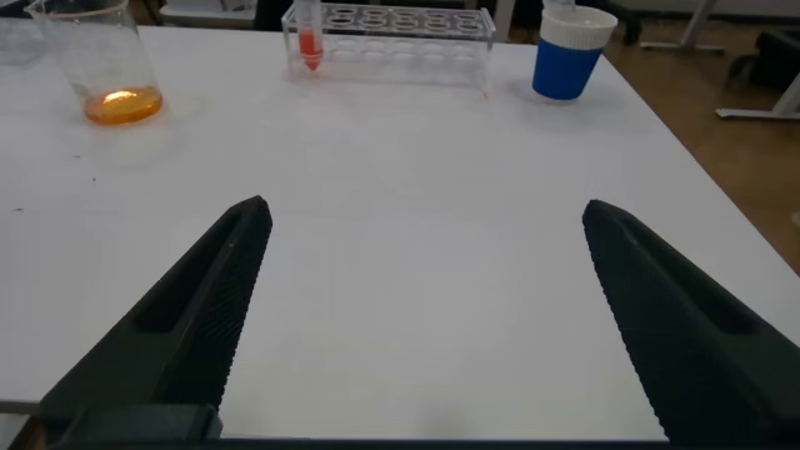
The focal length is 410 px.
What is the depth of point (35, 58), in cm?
52.2
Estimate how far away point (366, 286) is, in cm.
27.9
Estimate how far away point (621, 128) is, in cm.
44.6
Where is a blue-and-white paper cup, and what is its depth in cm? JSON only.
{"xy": [576, 30], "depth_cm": 41.5}
